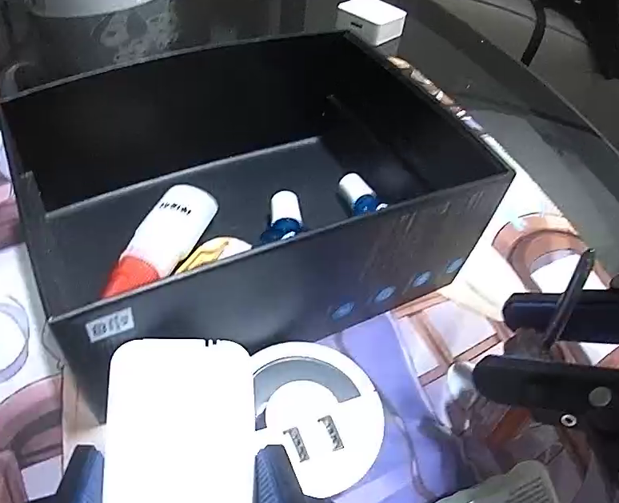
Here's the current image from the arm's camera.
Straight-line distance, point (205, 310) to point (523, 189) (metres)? Around 0.250 metres, point to point.
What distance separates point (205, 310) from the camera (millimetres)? The depth is 141 millimetres.
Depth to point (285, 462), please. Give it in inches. The camera is 4.3 inches from point (285, 462).
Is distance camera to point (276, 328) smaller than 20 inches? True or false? True.
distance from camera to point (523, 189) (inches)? The camera is 12.1 inches from point (523, 189).
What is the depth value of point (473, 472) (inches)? That's 7.1 inches.
